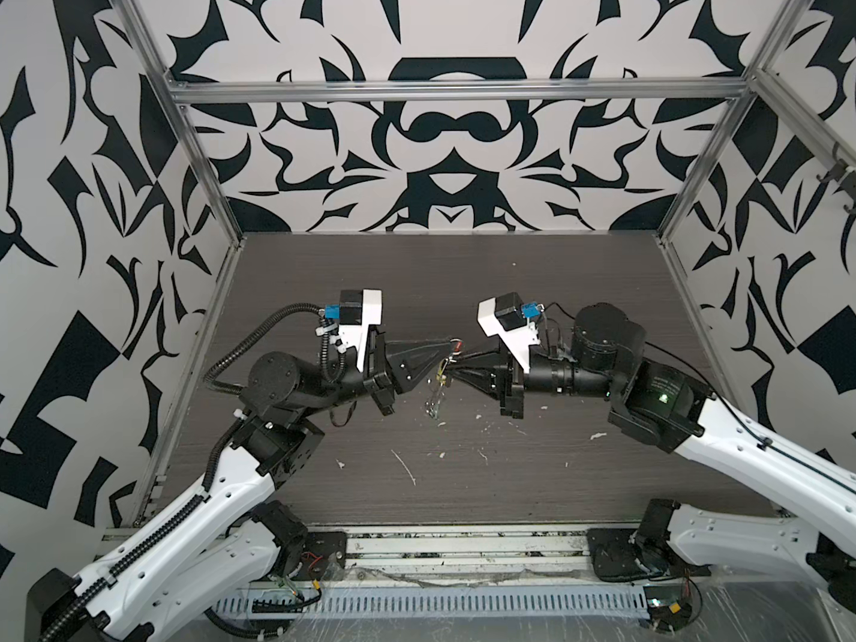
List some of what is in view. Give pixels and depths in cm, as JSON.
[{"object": "red handled wire keyring", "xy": [468, 424], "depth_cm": 89.7}]
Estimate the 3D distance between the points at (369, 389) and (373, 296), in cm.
10.4
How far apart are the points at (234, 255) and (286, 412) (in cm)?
86.6
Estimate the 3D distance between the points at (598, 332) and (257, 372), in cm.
35.9
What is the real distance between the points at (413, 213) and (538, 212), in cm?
34.1
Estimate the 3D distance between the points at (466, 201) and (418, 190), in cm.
12.7
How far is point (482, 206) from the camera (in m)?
1.214
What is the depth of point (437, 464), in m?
0.857
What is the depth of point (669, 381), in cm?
48.8
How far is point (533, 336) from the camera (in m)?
0.517
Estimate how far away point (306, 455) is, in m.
0.544
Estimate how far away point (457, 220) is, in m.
1.252
